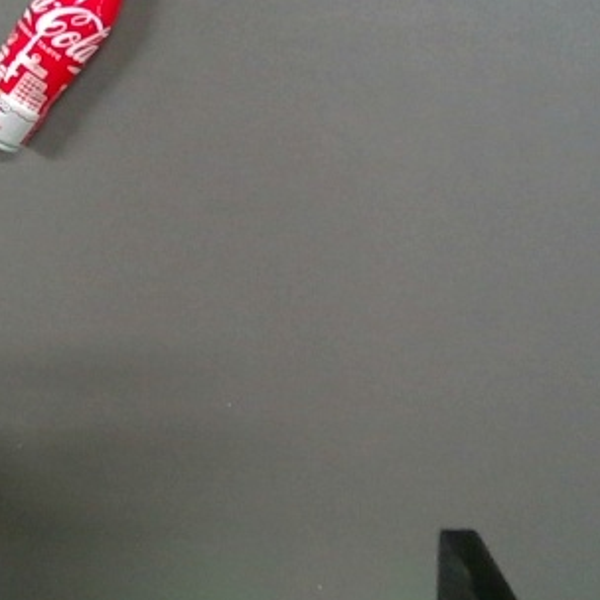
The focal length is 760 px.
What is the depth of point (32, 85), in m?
0.513
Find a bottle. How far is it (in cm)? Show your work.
Pixel: (62, 26)
Opposite edges: (33, 3), (96, 50)
Apparent size = √((96 − 33)² + (50 − 3)²) = 79 px
True size ≈ 5.0 cm
Depth = focal length × true size ÷ apparent size = 760 × 5.0 ÷ 79 = 48.1 cm
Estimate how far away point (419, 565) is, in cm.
64.3
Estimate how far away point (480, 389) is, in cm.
60.6
